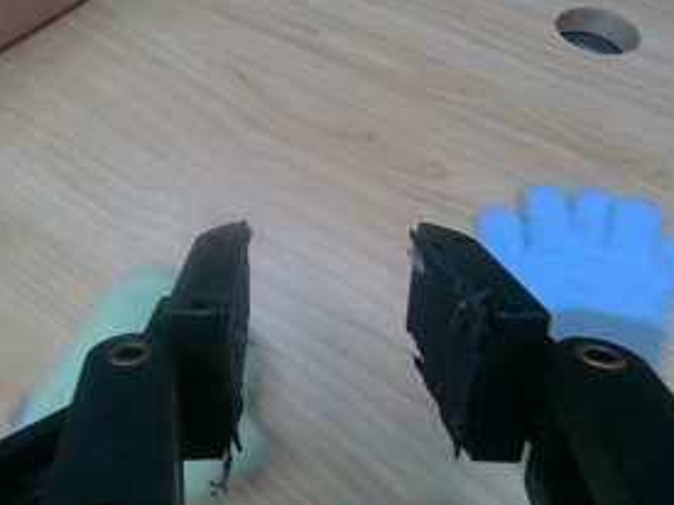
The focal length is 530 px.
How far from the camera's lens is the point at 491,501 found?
0.19 metres

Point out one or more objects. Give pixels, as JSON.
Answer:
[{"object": "blurred green mitten", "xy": [131, 319]}]

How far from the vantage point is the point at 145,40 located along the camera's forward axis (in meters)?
0.31

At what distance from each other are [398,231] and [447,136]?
71 mm

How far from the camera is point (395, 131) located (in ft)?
0.94

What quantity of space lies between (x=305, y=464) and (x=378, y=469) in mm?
26

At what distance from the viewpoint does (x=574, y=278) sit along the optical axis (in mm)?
229

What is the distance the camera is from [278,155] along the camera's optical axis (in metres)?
0.27

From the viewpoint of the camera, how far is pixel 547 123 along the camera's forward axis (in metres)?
0.30

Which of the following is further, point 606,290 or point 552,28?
point 552,28

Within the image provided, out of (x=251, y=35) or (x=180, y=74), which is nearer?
(x=180, y=74)

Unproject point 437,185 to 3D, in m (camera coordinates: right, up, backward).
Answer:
(0.048, 0.033, -0.266)

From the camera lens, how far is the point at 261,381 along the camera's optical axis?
0.20 m

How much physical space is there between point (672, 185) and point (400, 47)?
0.532 ft

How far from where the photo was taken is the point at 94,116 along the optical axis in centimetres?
27.5

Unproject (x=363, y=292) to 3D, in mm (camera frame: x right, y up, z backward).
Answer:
(11, -17, -229)

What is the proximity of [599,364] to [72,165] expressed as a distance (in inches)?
10.06

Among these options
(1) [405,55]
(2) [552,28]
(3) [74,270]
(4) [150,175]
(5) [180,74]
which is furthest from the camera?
(2) [552,28]
